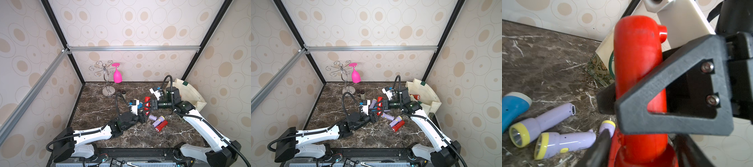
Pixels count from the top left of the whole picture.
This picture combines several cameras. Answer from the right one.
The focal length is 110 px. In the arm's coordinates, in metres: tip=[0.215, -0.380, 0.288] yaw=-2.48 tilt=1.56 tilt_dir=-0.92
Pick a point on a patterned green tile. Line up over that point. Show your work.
Patterned green tile: pixel (599, 70)
Going straight down, the gripper lands at: (642, 134)
Offset right in the image ≈ -0.052 m
Offset up in the image ≈ 0.370 m
Image right, in the arm's axes = (cos(yaw), sin(yaw)) = (cos(-2.48), sin(-2.48)) = (-0.789, -0.614)
Image up, in the arm's axes = (-sin(yaw), cos(yaw)) = (0.614, -0.789)
Move = offset right × image right + offset up × image up = -0.052 × (-0.789, -0.614) + 0.370 × (0.614, -0.789) = (0.268, -0.260) m
Goal = tip + move = (0.215, -0.380) + (0.268, -0.260) = (0.483, -0.640) m
Length of the move = √(0.268² + (-0.260)²) = 0.373 m
Lined up before moving (within 0.02 m)? 0.373 ≥ 0.02, so no
